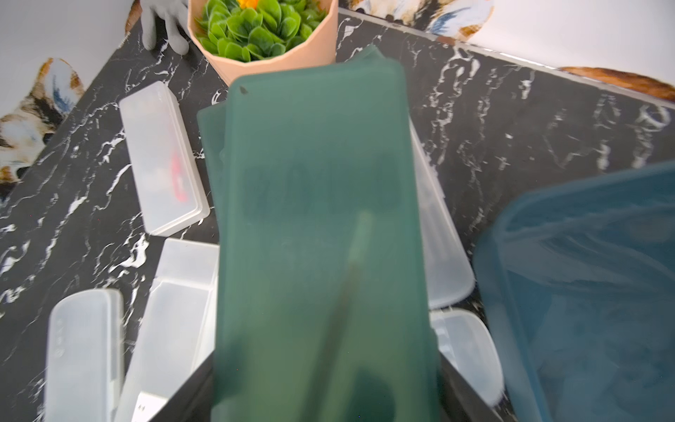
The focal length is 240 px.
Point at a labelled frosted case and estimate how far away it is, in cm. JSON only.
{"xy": [172, 198], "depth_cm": 27.6}
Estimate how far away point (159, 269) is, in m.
0.257
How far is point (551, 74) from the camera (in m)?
0.298
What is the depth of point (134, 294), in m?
0.278
